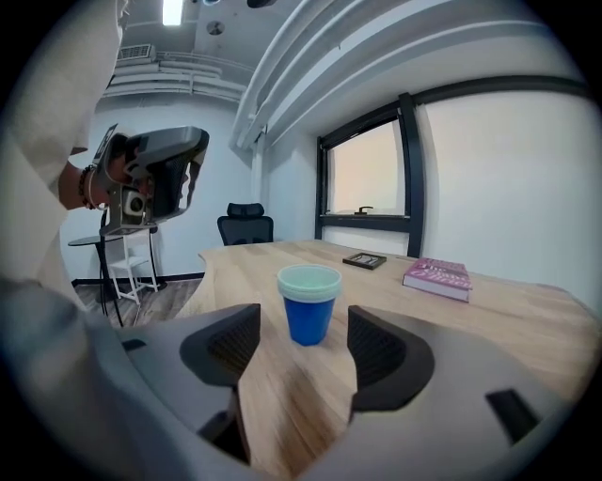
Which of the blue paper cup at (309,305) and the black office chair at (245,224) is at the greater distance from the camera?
My answer is the black office chair.
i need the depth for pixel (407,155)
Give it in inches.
About 27.9 inches from the camera.
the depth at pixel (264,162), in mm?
Close to 1875 millimetres.
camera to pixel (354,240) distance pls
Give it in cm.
Its depth is about 119.0 centimetres.
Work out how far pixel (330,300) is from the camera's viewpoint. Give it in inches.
About 5.4 inches.
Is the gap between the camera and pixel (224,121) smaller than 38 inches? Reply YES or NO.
NO
